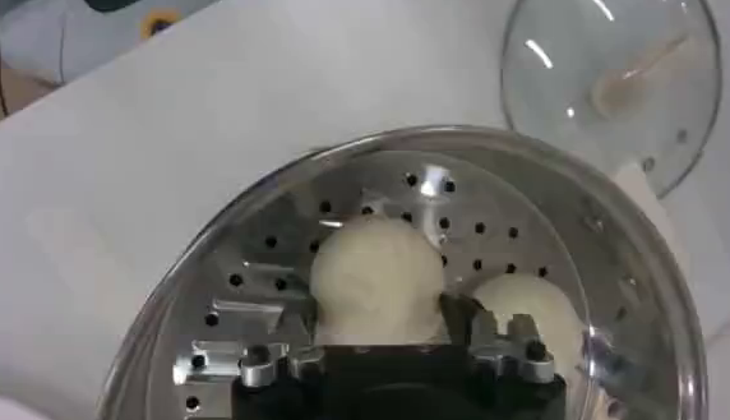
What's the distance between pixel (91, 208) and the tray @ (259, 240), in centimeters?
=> ~20.2 centimeters
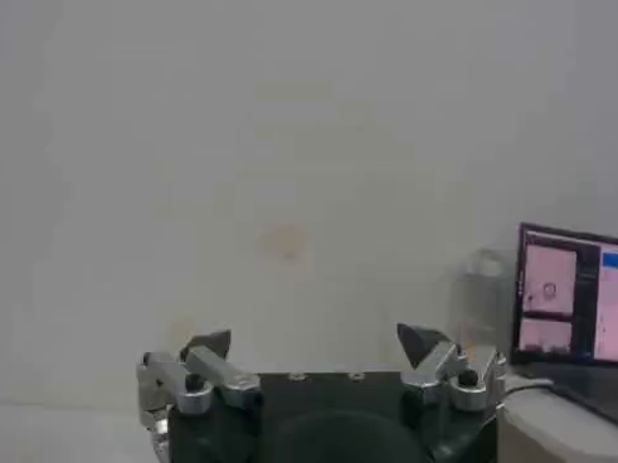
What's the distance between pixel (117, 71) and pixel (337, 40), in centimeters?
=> ~37.4 centimeters
